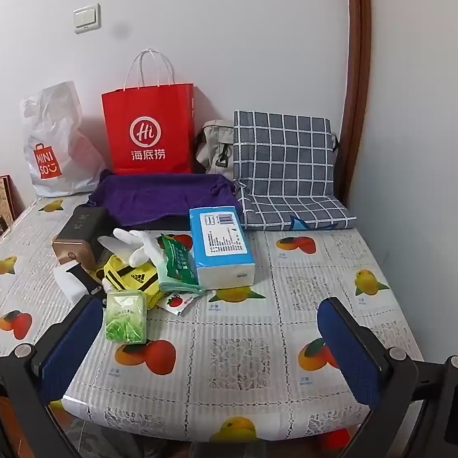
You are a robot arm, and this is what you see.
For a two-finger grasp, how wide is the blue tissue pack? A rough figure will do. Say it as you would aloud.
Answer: Eighty-nine millimetres.
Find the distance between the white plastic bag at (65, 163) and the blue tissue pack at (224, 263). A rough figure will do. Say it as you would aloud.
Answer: Five hundred seven millimetres.
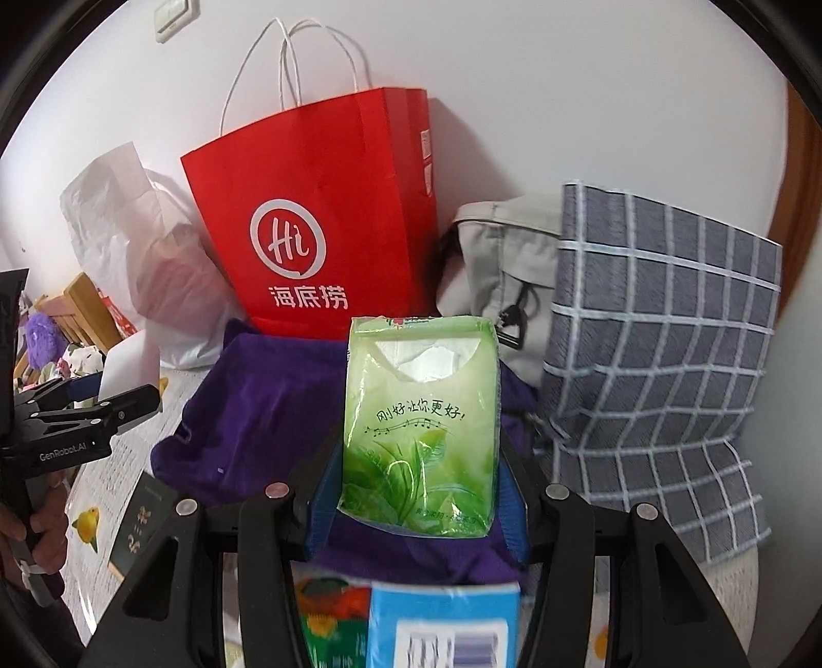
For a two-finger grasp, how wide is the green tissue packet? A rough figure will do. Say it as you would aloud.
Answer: Fifty-two millimetres.
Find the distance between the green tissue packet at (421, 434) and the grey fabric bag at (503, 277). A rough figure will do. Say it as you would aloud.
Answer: One hundred ninety-seven millimetres.
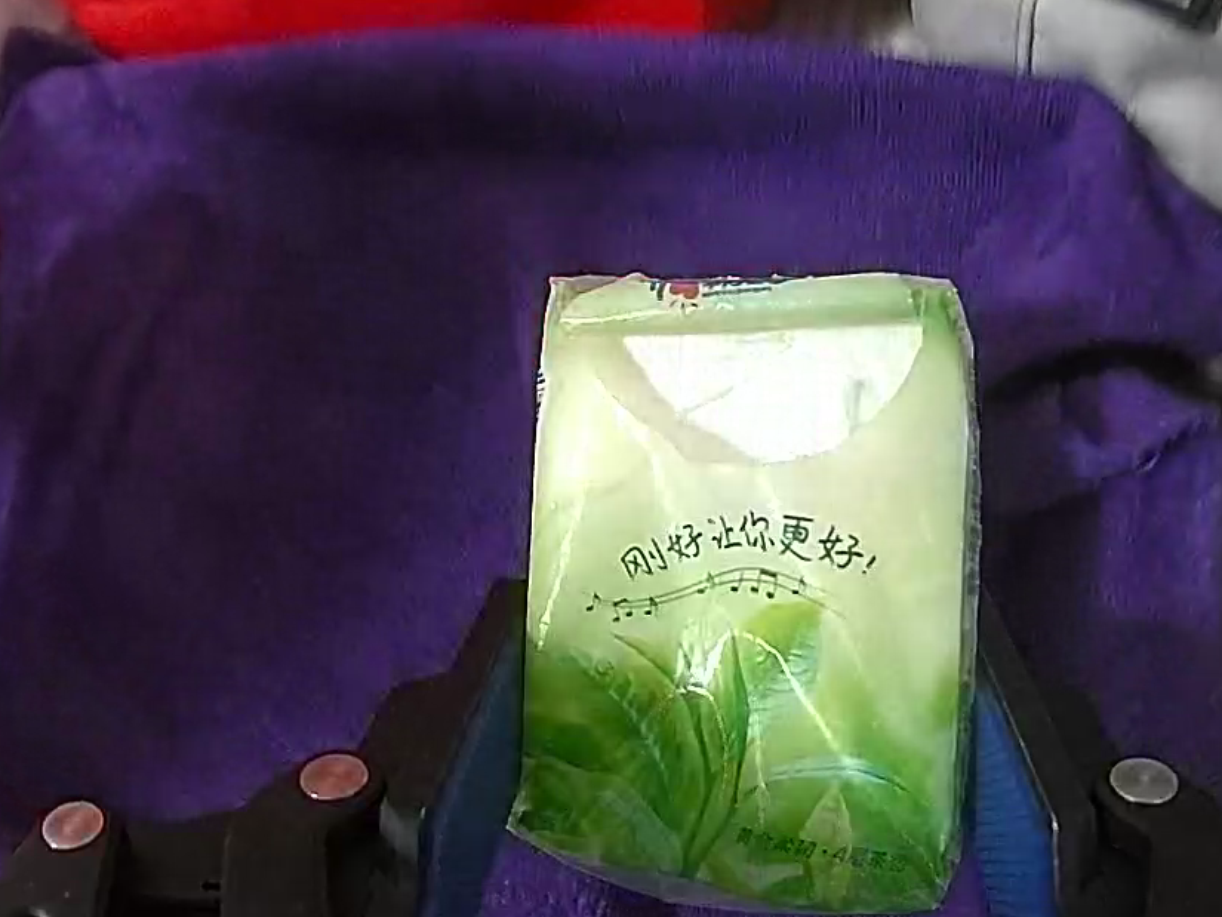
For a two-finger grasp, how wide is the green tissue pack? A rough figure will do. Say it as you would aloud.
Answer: Fifty-two millimetres.
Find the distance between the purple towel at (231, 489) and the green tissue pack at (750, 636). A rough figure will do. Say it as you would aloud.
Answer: One hundred forty-three millimetres.
